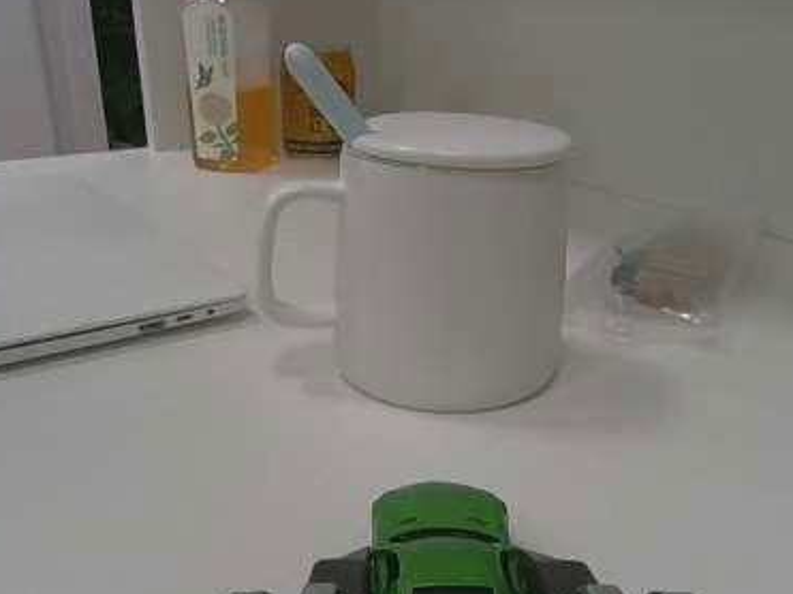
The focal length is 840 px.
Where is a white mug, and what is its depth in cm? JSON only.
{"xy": [447, 257], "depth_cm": 28.9}
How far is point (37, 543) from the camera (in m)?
0.24
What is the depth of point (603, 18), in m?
0.61
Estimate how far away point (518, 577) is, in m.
0.20
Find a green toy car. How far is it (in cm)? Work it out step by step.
Location: (443, 575)
Endpoints: (369, 566), (538, 569)
Apparent size = √((538 - 369)² + (569 - 566)²) = 169 px
Physical size ≈ 4.0 cm
Distance = focal length · physical size / apparent size = 840 · 4.0 / 169 = 19.9 cm
